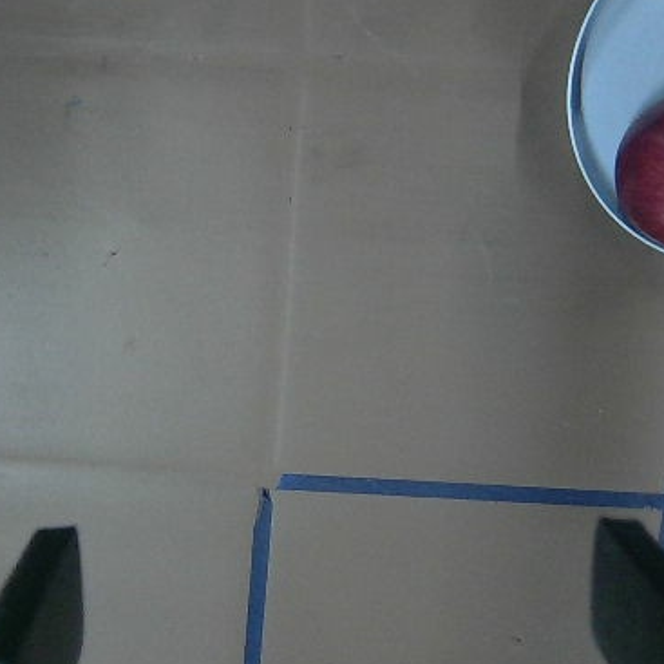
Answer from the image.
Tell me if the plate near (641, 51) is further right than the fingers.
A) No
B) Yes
B) Yes
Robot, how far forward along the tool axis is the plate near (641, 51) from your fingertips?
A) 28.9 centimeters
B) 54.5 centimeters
A) 28.9 centimeters
